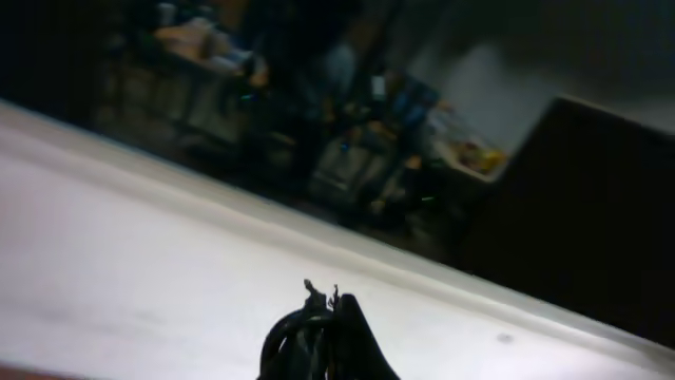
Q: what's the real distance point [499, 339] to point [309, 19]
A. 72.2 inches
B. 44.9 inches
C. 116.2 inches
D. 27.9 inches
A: B
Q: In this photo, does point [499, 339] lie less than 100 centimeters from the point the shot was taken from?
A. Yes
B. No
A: A
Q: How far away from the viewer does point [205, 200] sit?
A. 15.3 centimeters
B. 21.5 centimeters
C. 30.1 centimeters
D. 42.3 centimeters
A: D
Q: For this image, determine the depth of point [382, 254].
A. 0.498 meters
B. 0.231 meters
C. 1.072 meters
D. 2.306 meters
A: A
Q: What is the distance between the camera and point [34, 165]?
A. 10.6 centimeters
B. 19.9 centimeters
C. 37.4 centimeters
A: C
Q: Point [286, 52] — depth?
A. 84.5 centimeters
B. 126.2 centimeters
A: B
